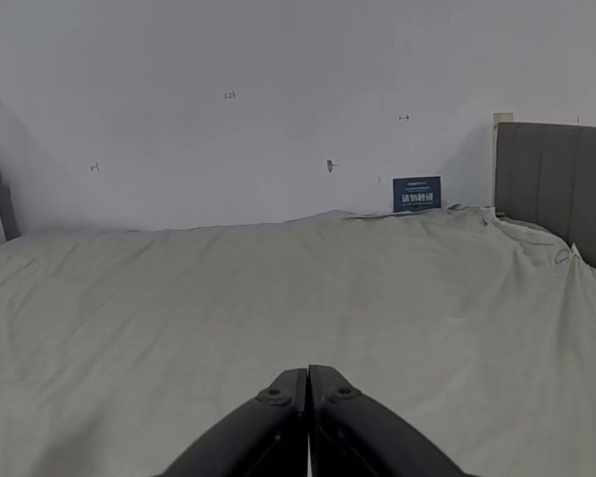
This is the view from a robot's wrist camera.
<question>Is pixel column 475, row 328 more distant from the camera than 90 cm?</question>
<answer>No.</answer>
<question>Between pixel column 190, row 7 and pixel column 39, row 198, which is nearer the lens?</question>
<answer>Pixel column 190, row 7.</answer>
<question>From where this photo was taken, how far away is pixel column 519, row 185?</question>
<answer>86.8 cm.</answer>
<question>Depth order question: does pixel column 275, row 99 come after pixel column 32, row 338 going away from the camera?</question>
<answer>Yes.</answer>
